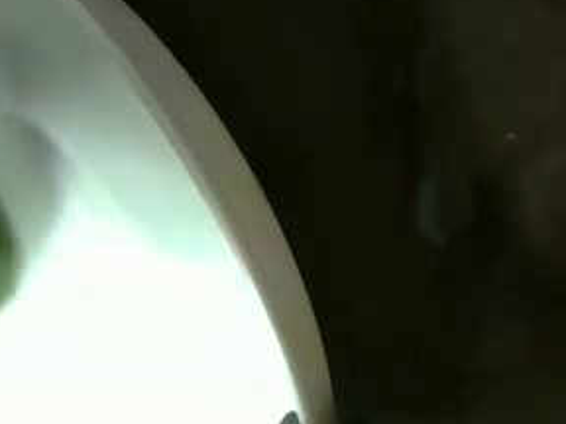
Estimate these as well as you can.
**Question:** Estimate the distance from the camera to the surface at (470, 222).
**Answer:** Depth: 8.7 cm.

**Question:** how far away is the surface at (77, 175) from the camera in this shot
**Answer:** 12.3 cm, roughly.

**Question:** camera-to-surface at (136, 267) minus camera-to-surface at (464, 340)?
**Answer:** It's 2.7 cm farther away.

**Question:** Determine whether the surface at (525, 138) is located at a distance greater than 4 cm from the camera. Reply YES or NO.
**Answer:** YES

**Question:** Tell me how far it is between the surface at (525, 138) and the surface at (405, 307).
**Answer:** Roughly 3.2 cm.

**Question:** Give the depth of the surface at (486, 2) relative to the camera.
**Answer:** Roughly 7.7 cm.

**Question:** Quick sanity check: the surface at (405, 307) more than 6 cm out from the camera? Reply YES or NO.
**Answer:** YES

